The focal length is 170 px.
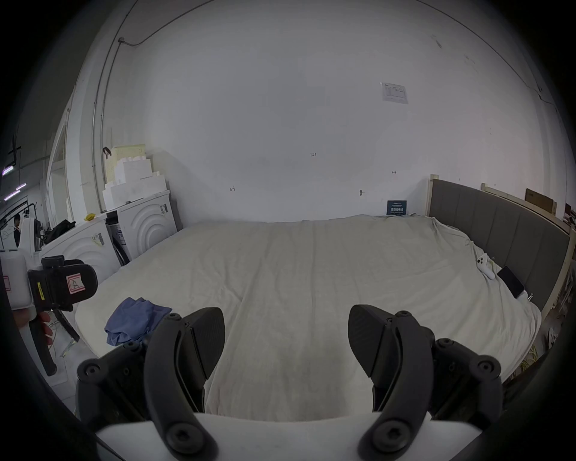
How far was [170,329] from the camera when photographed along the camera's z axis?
63 mm

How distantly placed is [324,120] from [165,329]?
4.267 ft

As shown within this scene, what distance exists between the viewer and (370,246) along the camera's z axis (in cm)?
75.3

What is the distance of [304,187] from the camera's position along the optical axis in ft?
3.973

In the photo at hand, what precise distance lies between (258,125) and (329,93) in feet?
1.874

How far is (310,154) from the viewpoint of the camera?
1.122 metres

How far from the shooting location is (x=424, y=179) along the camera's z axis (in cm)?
104.1

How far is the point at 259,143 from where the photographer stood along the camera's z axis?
1133 millimetres

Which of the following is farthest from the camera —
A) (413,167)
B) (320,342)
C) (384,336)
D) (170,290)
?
(413,167)

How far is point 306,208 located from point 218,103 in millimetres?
1102

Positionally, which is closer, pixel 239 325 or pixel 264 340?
pixel 264 340

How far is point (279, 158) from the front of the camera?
1.158 m

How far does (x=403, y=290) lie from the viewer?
455mm

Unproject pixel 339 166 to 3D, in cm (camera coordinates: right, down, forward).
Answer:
(36.2, -45.8, 112.6)

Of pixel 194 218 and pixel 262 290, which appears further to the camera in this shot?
pixel 194 218

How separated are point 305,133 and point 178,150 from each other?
3.662 ft

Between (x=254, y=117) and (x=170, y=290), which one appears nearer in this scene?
(x=170, y=290)

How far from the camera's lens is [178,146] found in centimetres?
119.6

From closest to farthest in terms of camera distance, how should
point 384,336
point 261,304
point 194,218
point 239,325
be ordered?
point 384,336 < point 239,325 < point 261,304 < point 194,218

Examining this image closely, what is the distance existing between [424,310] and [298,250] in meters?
0.576

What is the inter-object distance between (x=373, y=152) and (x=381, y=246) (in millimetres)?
736

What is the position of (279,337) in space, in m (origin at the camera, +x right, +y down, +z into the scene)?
(-0.021, 0.267, 0.375)

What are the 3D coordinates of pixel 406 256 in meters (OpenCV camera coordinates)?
(0.514, 0.109, 0.623)
